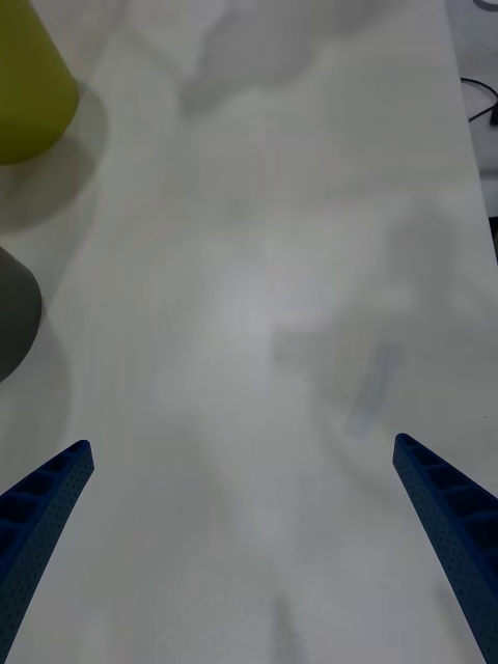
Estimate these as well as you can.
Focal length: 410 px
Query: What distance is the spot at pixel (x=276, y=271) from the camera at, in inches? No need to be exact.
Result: Estimated at 15 inches.
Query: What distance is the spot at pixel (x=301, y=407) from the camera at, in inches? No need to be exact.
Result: Estimated at 13 inches.
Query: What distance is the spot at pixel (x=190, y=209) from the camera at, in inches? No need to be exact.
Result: Estimated at 17 inches.
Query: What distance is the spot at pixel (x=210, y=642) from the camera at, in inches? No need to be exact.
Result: Estimated at 12 inches.
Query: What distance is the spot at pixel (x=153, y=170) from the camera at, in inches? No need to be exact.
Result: Estimated at 18 inches.
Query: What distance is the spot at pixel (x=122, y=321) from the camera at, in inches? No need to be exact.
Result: Estimated at 16 inches.
